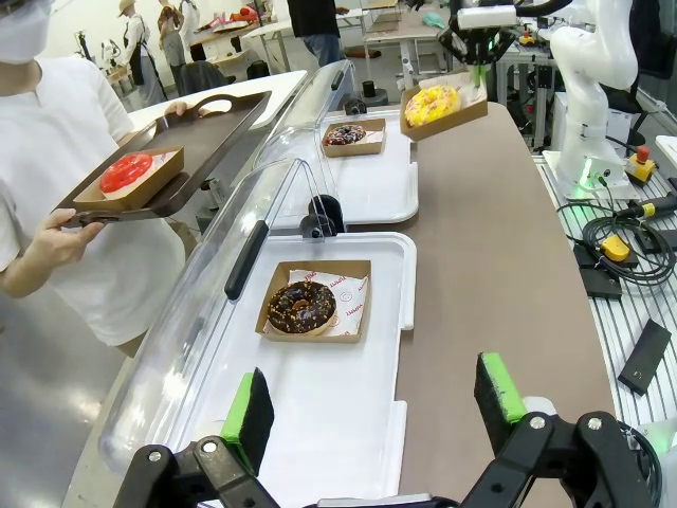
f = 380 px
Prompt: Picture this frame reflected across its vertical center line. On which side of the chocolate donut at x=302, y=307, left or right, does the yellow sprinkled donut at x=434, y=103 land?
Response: left

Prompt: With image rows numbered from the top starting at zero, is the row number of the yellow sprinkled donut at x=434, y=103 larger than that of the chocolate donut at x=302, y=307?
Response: no

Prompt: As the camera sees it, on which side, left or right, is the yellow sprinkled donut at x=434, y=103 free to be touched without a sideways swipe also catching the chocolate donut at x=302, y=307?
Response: right

